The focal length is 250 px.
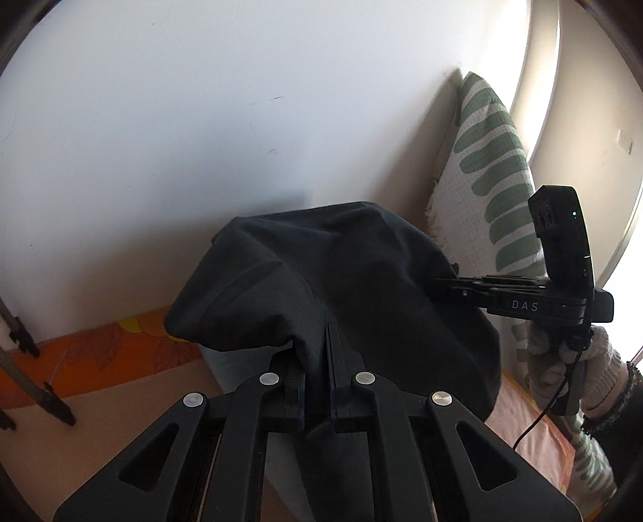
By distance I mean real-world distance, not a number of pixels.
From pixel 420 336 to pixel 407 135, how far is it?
0.292 m

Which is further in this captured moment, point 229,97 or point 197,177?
point 197,177

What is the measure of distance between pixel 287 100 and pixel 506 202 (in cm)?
34.1

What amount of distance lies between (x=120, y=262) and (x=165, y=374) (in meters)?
0.112

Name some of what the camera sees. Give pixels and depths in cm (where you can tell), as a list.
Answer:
- green-striped white pillow [486,192]: 30.3 cm
- black pants [354,281]

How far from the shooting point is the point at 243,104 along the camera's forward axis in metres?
0.163

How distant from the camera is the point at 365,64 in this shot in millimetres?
196

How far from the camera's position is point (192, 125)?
0.150 m

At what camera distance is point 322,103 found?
20.5 cm

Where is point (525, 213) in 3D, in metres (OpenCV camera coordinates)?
(0.324, -0.083, 0.273)

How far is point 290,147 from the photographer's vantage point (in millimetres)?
218

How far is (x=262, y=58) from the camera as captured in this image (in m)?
0.143

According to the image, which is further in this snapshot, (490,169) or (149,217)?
(490,169)

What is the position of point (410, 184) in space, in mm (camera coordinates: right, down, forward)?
(163, -144, 389)

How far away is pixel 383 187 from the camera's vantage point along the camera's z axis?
348mm

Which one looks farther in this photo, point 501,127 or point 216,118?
point 501,127

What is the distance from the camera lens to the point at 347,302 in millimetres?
164

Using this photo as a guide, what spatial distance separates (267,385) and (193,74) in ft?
0.660
